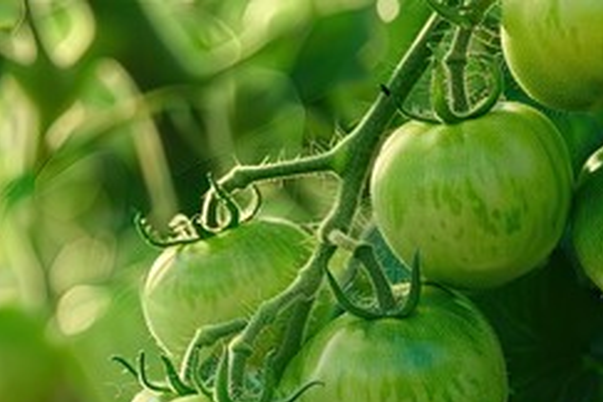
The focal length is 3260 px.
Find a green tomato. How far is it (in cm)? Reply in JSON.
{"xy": [405, 390], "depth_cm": 95.1}
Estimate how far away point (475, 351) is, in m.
0.963
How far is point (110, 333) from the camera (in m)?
1.355
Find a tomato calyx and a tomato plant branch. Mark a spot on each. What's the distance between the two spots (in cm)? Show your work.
Tomato calyx: at (217, 385), depth: about 95.2 cm
Tomato plant branch: at (341, 209), depth: about 97.9 cm
Difference across the image: about 6.5 cm
Depth difference = 97.9 - 95.2 = 2.7 cm
Distance = sqrt(difference across the image^2 + depth difference^2) = sqrt(6.5^2 + 2.7^2) = 7.0 cm
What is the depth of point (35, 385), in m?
1.463
